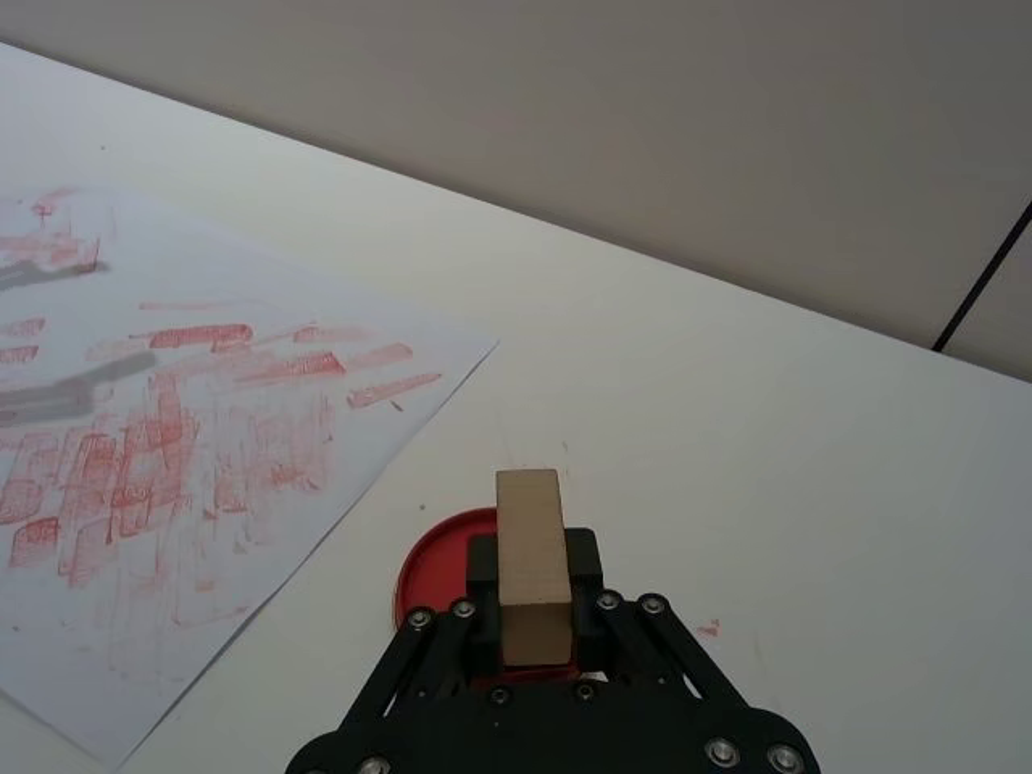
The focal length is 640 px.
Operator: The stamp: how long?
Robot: At full length, the stamp measures close to 4.9 centimeters.
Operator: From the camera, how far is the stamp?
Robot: In this image, the depth of the stamp is roughly 15.5 centimeters.
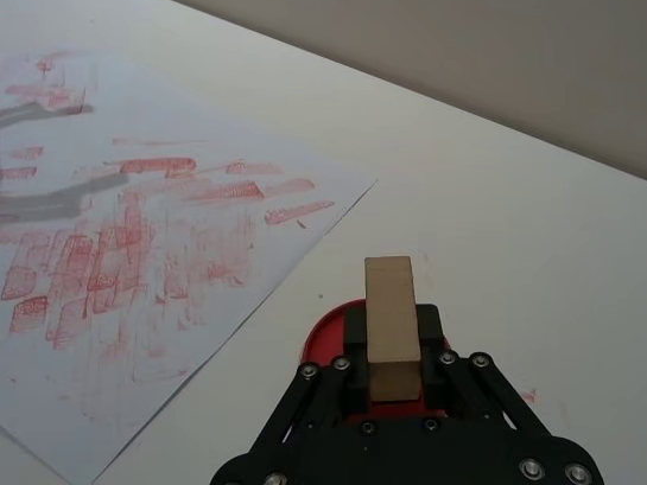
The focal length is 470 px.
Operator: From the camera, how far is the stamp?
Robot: In this image, the depth of the stamp is roughly 15.5 centimeters.
